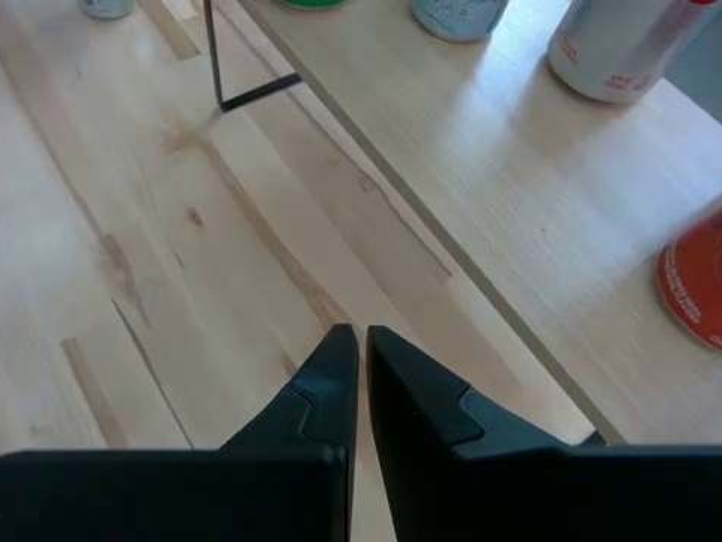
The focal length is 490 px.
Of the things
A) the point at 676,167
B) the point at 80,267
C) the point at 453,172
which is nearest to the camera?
the point at 453,172

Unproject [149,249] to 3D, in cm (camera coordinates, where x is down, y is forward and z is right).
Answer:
(-1.7, 36.6, -16.3)

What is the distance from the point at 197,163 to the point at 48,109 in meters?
0.14

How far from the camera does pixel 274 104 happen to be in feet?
1.47

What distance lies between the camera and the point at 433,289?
0.39 m

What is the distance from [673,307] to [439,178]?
123mm

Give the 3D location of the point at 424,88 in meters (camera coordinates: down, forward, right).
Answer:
(-0.105, 0.281, 0.036)

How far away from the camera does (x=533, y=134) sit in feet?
0.91

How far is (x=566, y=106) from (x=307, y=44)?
0.509 ft

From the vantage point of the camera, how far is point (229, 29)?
0.48m

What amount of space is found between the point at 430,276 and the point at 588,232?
0.507ft

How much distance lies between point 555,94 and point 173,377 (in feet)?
0.99

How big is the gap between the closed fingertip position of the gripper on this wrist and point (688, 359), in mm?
188

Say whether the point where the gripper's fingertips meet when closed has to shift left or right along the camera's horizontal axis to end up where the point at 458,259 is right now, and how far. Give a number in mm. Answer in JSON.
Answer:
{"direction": "right", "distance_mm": 44}

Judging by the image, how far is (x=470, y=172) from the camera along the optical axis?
0.26m

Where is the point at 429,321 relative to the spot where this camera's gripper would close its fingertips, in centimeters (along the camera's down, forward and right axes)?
(2.1, 26.7, 4.9)

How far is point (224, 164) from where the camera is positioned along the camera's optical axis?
40.9 cm

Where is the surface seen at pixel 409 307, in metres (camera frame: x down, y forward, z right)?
(0.028, 0.379, 0.037)

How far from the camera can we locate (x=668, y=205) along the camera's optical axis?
0.27 metres

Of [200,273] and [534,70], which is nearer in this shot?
[534,70]

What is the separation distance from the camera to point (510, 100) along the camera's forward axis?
286 millimetres

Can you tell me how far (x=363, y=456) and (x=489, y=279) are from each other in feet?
0.54

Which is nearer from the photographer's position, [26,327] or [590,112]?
[590,112]

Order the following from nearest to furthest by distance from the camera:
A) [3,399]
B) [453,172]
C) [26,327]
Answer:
[453,172]
[3,399]
[26,327]

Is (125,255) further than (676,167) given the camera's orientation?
Yes

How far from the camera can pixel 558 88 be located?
0.30 meters

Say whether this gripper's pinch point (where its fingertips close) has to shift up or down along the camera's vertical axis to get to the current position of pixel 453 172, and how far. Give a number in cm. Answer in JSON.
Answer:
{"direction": "up", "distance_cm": 6.8}
